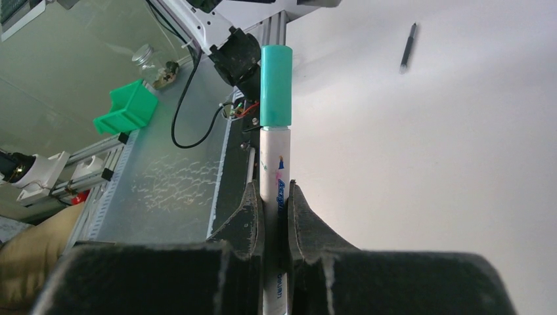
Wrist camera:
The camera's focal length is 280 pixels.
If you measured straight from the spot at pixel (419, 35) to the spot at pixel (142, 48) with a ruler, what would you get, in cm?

about 74.8cm

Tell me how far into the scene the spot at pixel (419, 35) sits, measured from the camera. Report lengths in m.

about 0.489m

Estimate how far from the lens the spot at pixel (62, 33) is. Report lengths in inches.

about 40.7in

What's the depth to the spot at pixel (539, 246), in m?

about 0.270m

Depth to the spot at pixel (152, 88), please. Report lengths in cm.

about 92.4cm

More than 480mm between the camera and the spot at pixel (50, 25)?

yes

